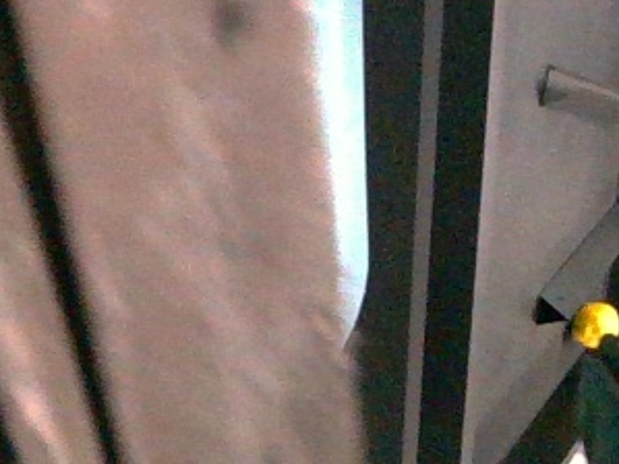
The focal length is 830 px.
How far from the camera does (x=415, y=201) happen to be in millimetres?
622

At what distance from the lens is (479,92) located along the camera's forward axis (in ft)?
2.23

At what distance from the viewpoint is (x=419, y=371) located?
69.9cm

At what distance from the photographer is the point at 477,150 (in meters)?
0.70
